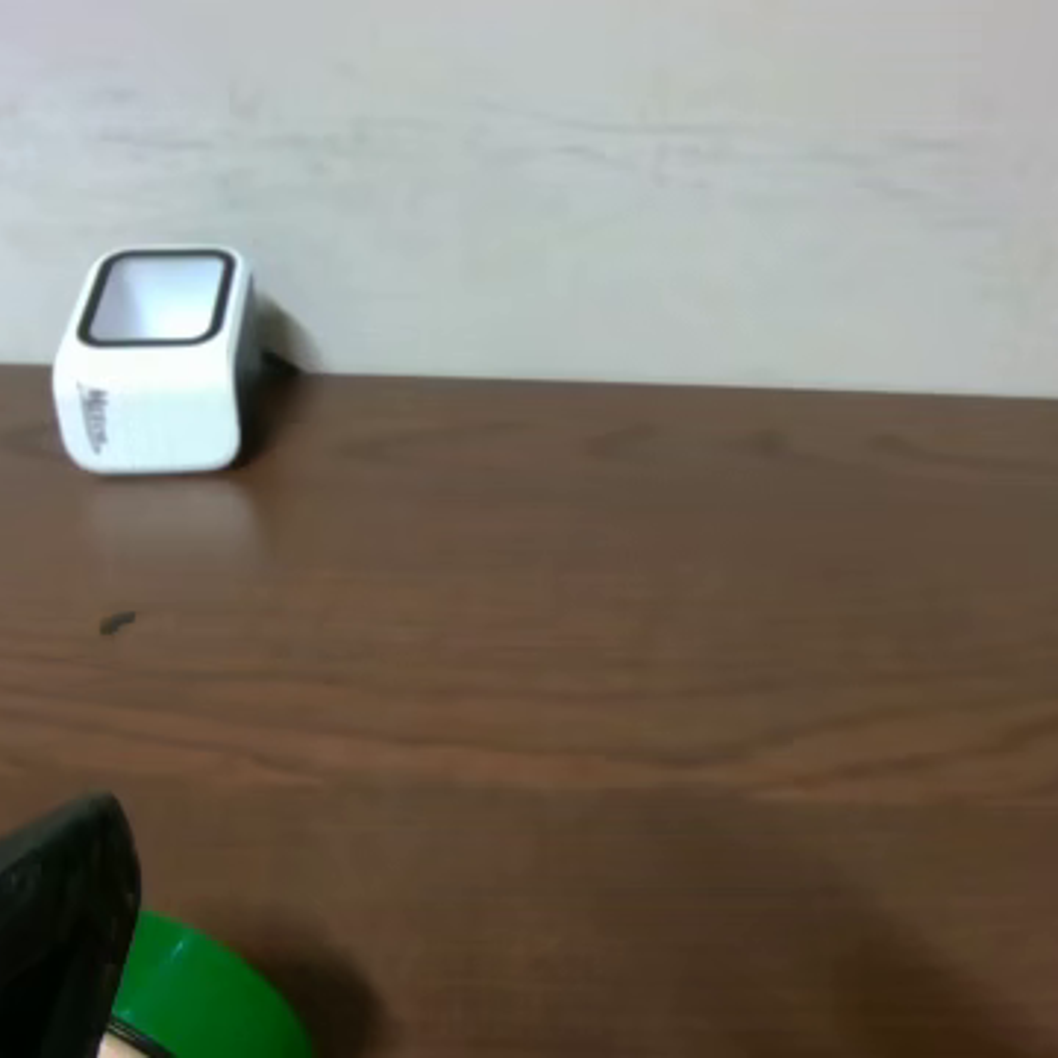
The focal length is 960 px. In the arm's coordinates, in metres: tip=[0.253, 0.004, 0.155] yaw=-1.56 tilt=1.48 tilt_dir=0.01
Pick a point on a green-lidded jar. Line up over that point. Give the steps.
Green-lidded jar: at (198, 1003)
Where the gripper would land: below the picture
Offset right in the picture ~ -0.079 m
Offset up in the picture ~ 0.053 m
Picture right, in the arm's axes = (cos(yaw), sin(yaw)) = (cos(-1.56), sin(-1.56)) = (0.011, -1.000)
Picture up, in the arm's axes = (-sin(yaw), cos(yaw)) = (1.000, 0.011)
Move = offset right * picture right + offset up * picture up = -0.079 * (0.011, -1.000) + 0.053 * (1.000, 0.011) = (0.052, 0.080) m
Goal = tip + move = (0.253, 0.004) + (0.052, 0.080) = (0.305, 0.084) m
Distance to move = sqrt(0.052**2 + 0.080**2) = 0.095 m
Already lined up (within 0.02 m)? 0.095 >= 0.02, so no
